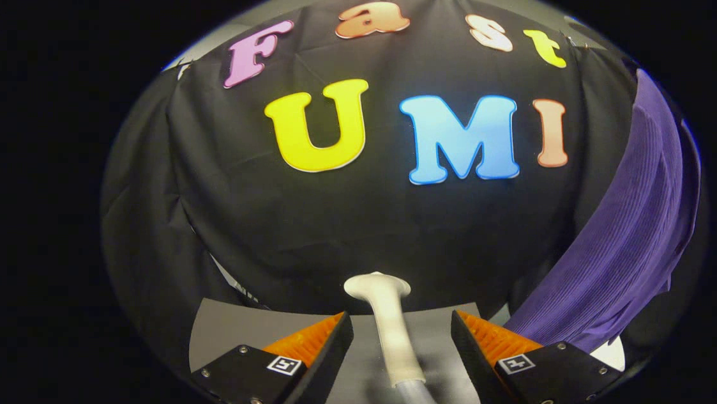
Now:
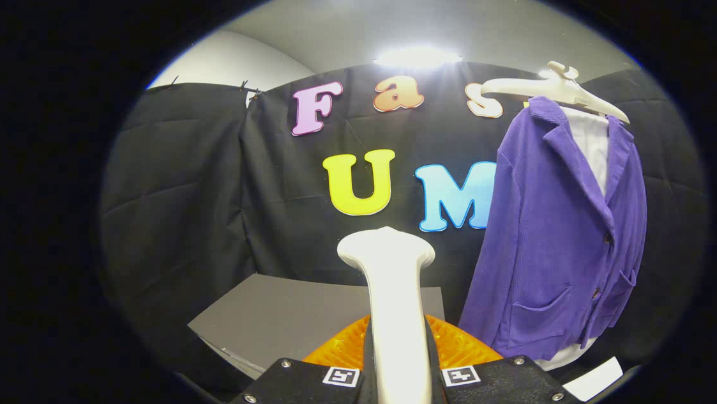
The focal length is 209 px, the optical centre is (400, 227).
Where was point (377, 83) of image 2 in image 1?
[341, 12]
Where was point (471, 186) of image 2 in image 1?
[479, 124]
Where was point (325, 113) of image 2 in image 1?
[267, 53]
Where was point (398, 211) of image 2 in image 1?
[378, 161]
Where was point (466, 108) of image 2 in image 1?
[468, 36]
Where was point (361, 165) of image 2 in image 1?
[318, 103]
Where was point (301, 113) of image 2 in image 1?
[236, 62]
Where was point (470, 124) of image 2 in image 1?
[474, 53]
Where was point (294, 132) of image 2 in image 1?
[227, 84]
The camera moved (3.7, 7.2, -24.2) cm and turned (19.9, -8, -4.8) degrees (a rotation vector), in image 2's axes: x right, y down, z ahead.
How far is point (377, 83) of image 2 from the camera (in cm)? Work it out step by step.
Same point in image 1: (341, 12)
Lens distortion: too large to triangulate
Estimated depth: about 79.0 cm
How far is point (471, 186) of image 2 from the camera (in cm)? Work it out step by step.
Same point in image 1: (479, 124)
Lens distortion: too large to triangulate
Estimated depth: about 84.0 cm
